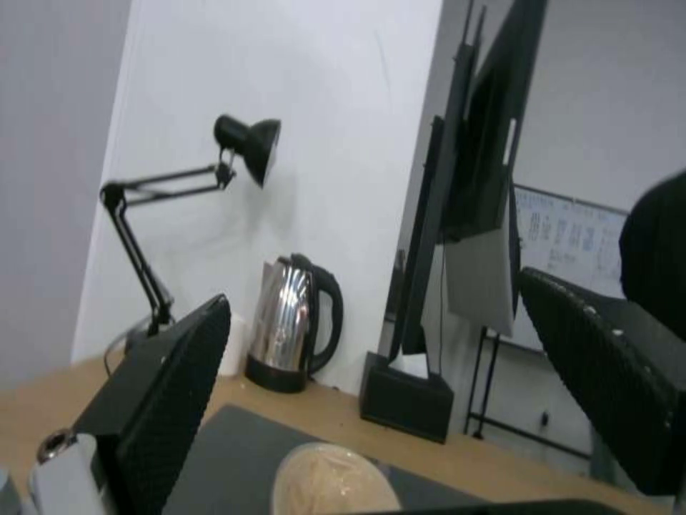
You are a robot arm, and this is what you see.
Query: Not the pixel distance, the real one: how far is pixel (88, 101) from pixel (544, 426)? No need to be exact. Reply in plain English.
Result: Taking depth into account, pixel (88, 101) and pixel (544, 426) are 317 centimetres apart.
Query: Depth to pixel (616, 46), please. No need to be exact. Reply in plain English.
Result: Pixel (616, 46) is at a depth of 257 centimetres.
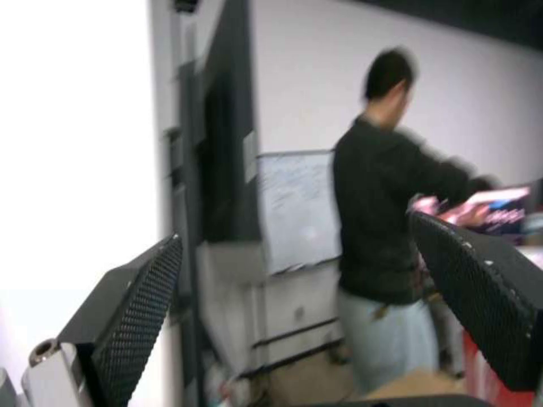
Query: Not the pixel distance, the real one: how far is pixel (47, 247) from pixel (314, 324)? No need to be exact. Reply in plain English.
Result: Taking depth into account, pixel (47, 247) and pixel (314, 324) are 279 centimetres apart.
Query: Depth to pixel (314, 324), please. No need to be exact. Reply in plain English.
Result: Pixel (314, 324) is at a depth of 299 centimetres.
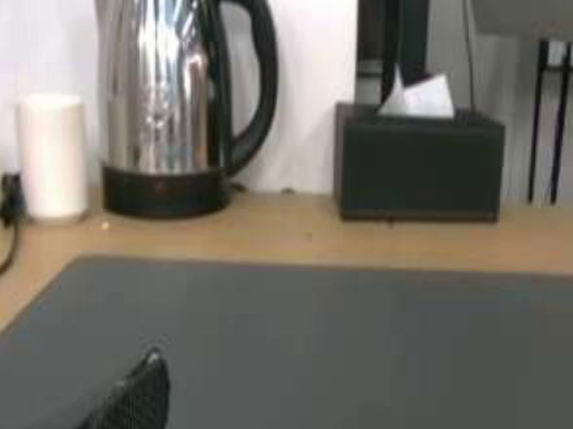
Query: Not the pixel distance, the real one: how far is pixel (299, 265) from pixel (448, 265)? No need to be exact. Reply in plain English.
Result: Taking depth into account, pixel (299, 265) and pixel (448, 265) are 15 centimetres apart.
Query: Depth to pixel (195, 171), please. No need to be exact. Reply in plain English.
Result: Pixel (195, 171) is at a depth of 75 centimetres.
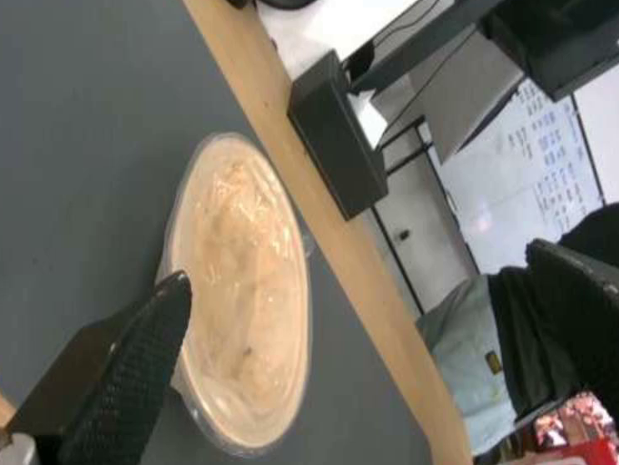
Query: Not the pixel distance, the real one: how far is pixel (60, 199) from pixel (3, 318)? No need to be exact. Reply in plain English.
Result: Taking depth into account, pixel (60, 199) and pixel (3, 318) are 7 centimetres apart.
Query: Depth to pixel (559, 174), please. No need to be exact. Reply in plain English.
Result: Pixel (559, 174) is at a depth of 255 centimetres.
